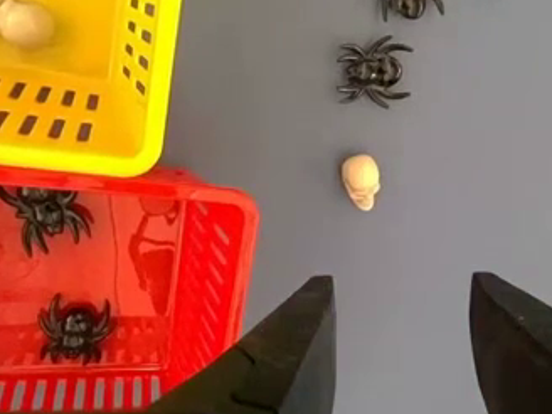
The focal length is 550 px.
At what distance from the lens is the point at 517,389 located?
7.6 centimetres

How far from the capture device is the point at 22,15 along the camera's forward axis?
171 millimetres

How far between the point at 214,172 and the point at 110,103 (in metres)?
0.050

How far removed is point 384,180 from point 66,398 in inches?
6.06

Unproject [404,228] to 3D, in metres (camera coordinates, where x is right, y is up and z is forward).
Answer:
(0.059, -0.010, 0.244)

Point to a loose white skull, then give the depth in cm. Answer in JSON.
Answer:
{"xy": [359, 179], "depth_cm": 21.9}

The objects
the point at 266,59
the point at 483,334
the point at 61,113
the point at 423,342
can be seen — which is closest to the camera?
the point at 483,334

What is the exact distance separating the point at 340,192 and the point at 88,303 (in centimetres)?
11.0

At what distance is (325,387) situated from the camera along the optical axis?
8.8cm

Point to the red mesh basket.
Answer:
[14,302]

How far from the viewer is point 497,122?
235mm

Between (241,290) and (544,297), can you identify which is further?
(544,297)

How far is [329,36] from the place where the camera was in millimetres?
209

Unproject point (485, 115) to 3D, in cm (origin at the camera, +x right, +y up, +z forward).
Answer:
(9.3, 4.1, 23.3)

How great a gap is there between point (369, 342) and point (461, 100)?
0.122 metres

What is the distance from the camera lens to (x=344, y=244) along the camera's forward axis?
24.0 centimetres

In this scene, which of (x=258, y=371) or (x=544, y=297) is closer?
(x=258, y=371)

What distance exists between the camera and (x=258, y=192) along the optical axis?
225mm

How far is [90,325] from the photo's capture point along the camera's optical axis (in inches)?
8.78
